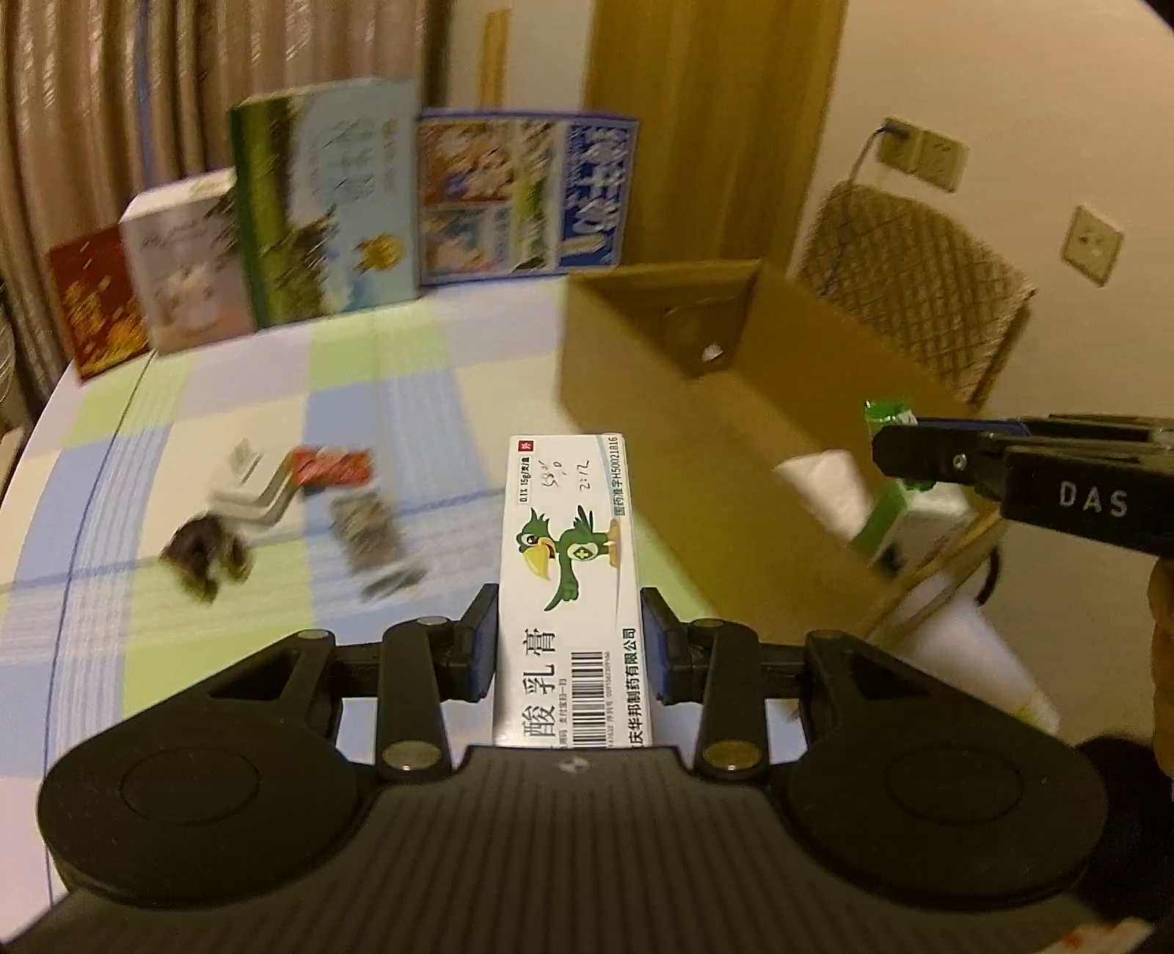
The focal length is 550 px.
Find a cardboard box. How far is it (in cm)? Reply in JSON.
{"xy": [719, 369], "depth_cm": 56.6}
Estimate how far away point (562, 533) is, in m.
0.15
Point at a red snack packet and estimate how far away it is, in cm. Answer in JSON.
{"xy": [315, 465], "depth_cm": 38.5}
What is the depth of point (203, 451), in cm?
40.7
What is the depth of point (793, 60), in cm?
70.5
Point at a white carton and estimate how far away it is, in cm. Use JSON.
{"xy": [569, 687], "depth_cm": 12.7}
